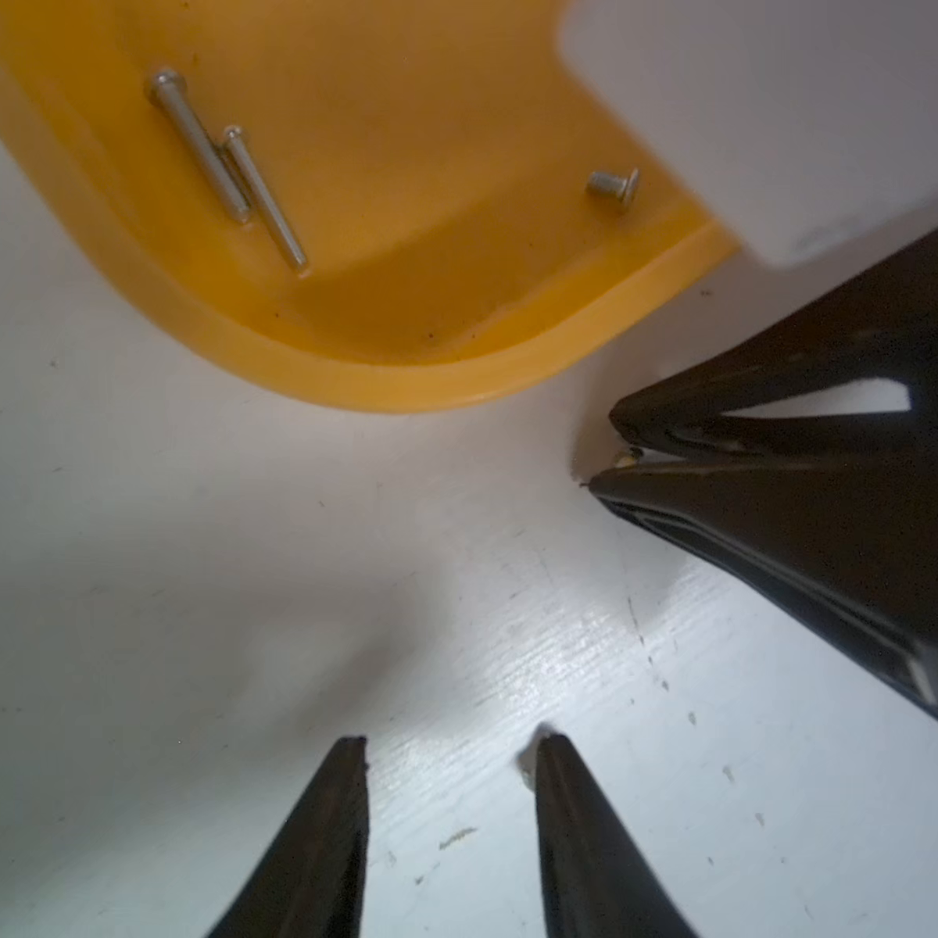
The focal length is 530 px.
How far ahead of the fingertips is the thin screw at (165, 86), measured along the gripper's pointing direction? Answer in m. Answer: Approximately 0.082 m.
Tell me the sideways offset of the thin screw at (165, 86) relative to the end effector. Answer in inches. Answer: About 2.6 in to the left.
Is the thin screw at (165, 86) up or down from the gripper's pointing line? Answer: Shift up.
